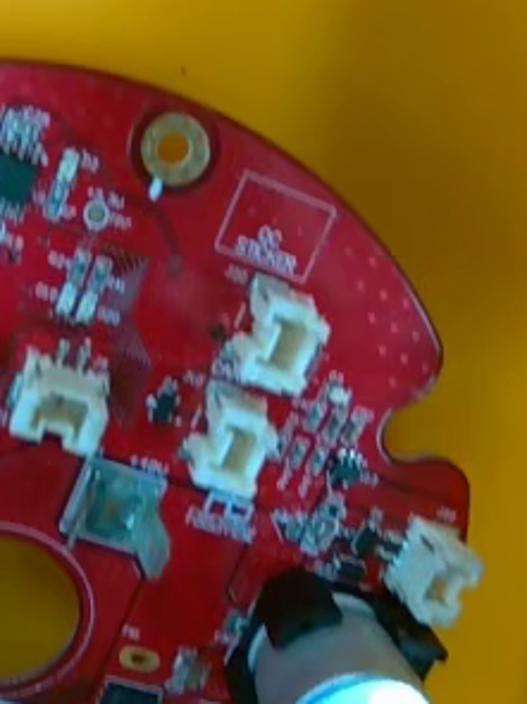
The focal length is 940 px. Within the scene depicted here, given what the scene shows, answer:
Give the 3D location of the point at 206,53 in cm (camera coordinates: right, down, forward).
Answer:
(-0.6, -3.0, 9.8)

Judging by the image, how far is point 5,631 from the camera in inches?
3.89

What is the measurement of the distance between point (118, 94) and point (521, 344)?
57 millimetres

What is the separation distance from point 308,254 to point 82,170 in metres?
0.022

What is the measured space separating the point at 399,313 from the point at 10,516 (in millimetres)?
43

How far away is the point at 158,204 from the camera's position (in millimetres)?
84

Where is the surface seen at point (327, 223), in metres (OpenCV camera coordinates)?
(0.006, -0.012, 0.088)

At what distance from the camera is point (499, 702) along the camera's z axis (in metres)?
0.121

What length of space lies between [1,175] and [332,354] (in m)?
0.035

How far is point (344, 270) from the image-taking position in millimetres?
90

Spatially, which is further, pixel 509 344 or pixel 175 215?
pixel 509 344

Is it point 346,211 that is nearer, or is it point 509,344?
point 346,211

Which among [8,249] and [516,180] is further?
[516,180]

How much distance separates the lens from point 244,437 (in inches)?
3.56

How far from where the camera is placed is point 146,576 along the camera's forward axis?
0.095 metres

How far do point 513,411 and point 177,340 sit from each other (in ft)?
0.152

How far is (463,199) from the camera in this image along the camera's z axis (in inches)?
4.27

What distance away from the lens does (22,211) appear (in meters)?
0.082

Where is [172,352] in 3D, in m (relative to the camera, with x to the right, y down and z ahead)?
(-0.009, 0.000, 0.088)

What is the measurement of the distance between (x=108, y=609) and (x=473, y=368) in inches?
1.96

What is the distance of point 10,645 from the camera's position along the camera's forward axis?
99 millimetres
